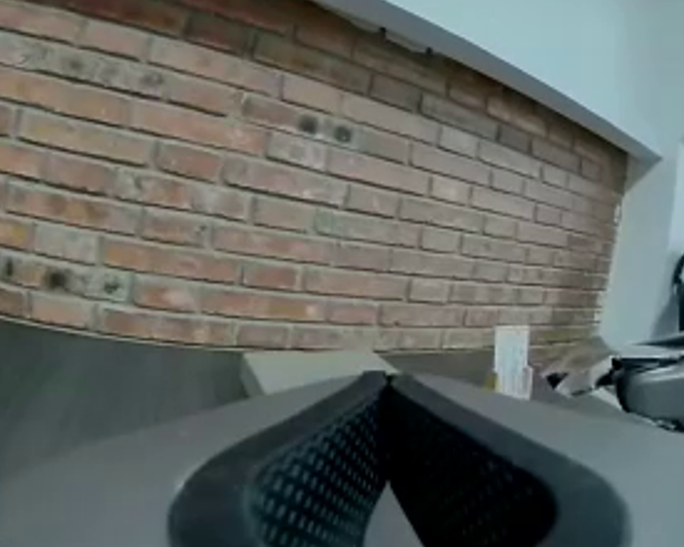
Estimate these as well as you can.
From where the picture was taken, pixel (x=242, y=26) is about 56.8 cm away.
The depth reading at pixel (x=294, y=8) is 58.8 cm.
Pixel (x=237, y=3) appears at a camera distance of 55.4 cm.
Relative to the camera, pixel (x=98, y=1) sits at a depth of 47.4 cm.
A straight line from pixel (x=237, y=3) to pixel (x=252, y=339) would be 61.7 cm long.
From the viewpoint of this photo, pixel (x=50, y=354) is 51.3 cm away.
